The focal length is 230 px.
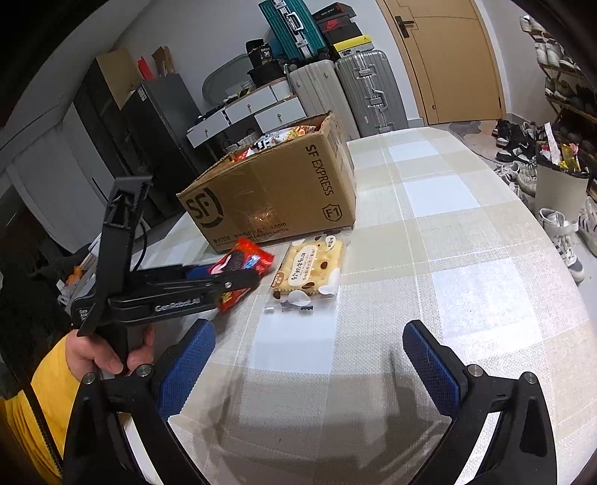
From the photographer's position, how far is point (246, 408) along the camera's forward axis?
144 millimetres

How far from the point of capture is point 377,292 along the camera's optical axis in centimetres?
17.8

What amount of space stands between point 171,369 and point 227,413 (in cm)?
11.5

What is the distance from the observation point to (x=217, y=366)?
18.3 centimetres

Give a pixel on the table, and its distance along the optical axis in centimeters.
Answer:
(466,261), 15.8 centimeters

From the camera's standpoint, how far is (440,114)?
1.64 meters

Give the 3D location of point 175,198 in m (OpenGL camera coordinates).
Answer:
(-1.539, 0.692, -2.275)

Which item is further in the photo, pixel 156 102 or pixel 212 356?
pixel 156 102

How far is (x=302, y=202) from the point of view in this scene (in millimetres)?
229

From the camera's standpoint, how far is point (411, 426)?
9.6 centimetres

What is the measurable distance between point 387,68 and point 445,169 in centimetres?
143.4

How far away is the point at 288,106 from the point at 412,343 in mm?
1768

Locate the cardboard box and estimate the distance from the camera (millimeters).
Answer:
[276, 190], 224 millimeters

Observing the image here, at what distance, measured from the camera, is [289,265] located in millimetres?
224

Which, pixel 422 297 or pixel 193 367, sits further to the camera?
pixel 422 297

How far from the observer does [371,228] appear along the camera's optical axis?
236mm

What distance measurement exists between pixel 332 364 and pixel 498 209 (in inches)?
8.90

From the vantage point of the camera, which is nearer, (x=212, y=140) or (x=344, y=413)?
(x=344, y=413)

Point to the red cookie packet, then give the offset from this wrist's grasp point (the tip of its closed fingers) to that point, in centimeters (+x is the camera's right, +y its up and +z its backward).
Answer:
(246,261), offset (-6.2, 3.2, -9.3)

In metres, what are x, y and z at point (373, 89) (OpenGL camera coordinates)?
(0.444, 1.144, -1.198)
